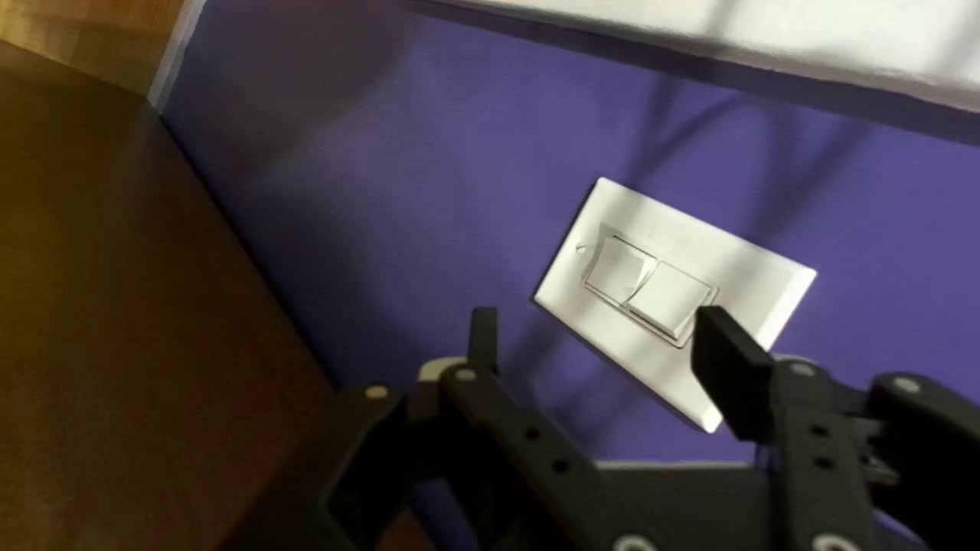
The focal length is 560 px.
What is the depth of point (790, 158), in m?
0.240
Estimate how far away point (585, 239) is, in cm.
30.0
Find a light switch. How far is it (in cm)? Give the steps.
Location: (734, 259)
Edges: (619, 366), (709, 224)
Size in the image = √((709 − 619)² + (366 − 224)²) = 168 px
Real size ≈ 7.8 cm
Distance from the camera = focal length × real size / size in the image = 560 × 7.8 / 168 = 26.0 cm
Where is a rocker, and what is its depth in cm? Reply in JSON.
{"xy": [669, 299], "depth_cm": 25.7}
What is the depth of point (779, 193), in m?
0.240
